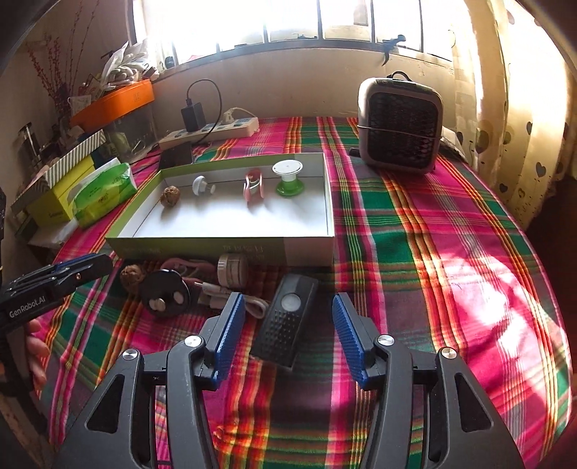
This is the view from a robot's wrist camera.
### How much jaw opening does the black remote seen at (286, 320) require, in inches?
1.0 in wide.

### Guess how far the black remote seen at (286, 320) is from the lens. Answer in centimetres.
Approximately 13.0 cm.

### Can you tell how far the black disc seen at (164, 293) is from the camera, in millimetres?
Maybe 153 mm.

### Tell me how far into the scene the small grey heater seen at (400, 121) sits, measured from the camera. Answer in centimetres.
The depth is 22.3 cm.

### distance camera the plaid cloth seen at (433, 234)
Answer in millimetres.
It's about 193 mm away.

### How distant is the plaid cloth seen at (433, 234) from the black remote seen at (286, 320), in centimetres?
Close to 17.3 cm.

